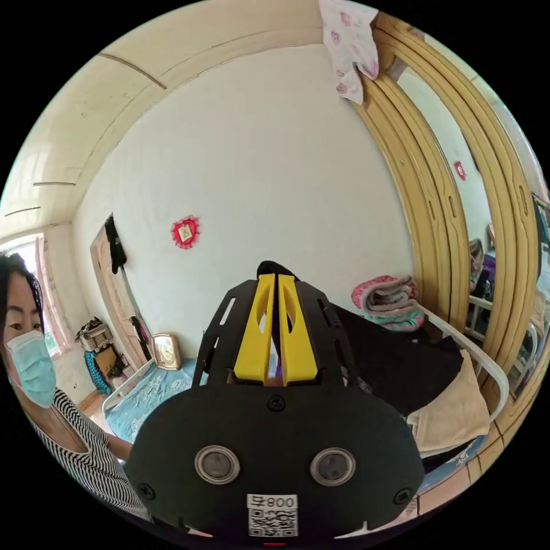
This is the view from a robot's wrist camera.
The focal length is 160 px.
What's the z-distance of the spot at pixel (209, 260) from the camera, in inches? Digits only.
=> 36.7
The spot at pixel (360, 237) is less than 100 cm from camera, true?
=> Yes
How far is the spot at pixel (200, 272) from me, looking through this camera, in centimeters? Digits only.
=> 97.0
